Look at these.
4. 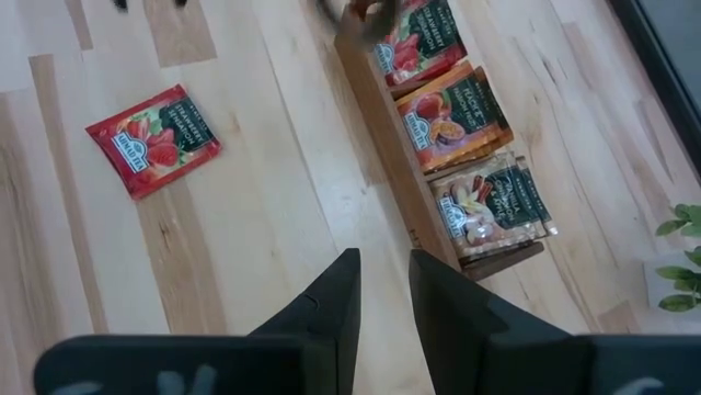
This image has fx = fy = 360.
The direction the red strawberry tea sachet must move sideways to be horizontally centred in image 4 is right.
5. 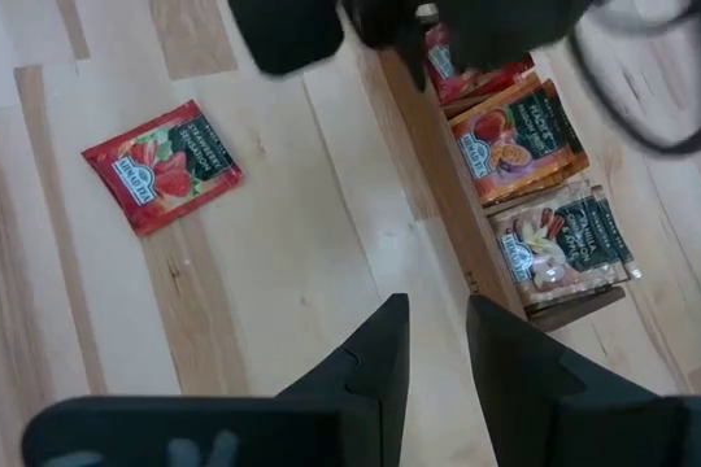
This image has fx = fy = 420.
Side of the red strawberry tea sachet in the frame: left.
